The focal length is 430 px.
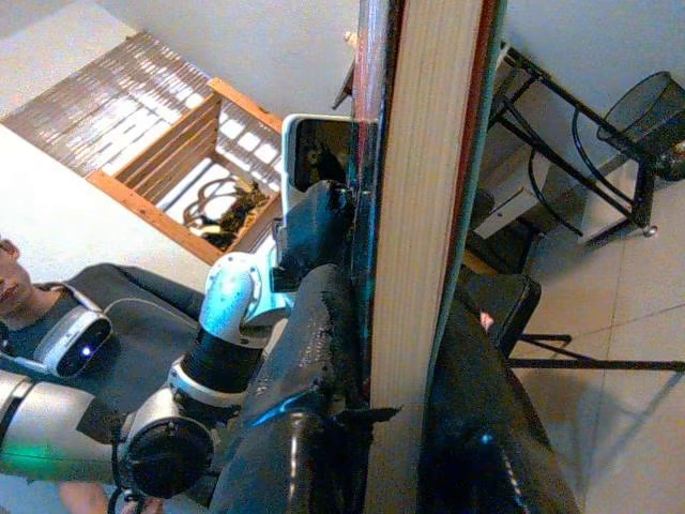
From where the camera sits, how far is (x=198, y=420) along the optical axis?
0.341 meters

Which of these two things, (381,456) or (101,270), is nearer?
(381,456)

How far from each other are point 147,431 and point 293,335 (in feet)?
1.049

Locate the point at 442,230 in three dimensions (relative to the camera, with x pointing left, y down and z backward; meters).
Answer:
(-0.014, -0.003, -0.060)

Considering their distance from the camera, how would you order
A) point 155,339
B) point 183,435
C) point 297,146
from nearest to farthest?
point 297,146 → point 183,435 → point 155,339

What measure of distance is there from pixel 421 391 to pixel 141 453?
1.095ft

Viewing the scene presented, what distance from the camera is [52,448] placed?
33.6 centimetres

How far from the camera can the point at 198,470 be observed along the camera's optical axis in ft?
1.110

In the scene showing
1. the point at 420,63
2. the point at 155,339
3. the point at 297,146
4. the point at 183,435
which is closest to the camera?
the point at 420,63

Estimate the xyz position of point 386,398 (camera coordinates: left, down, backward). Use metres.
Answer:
(-0.007, 0.021, -0.063)

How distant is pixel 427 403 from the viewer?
0.064m

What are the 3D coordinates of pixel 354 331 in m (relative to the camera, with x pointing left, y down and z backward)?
(-0.002, 0.012, -0.069)

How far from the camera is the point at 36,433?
0.336 m

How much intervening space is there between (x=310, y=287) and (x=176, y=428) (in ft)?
1.000

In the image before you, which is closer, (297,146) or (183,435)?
(297,146)

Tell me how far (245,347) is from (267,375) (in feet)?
0.948

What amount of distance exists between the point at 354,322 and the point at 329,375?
0.014 meters

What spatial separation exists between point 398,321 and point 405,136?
0.084 ft

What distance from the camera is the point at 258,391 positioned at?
61mm

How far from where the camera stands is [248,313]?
1.055 ft

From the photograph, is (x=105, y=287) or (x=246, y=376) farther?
(x=105, y=287)

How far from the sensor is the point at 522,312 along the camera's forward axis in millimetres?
946

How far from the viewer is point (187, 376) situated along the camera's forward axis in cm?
34.4
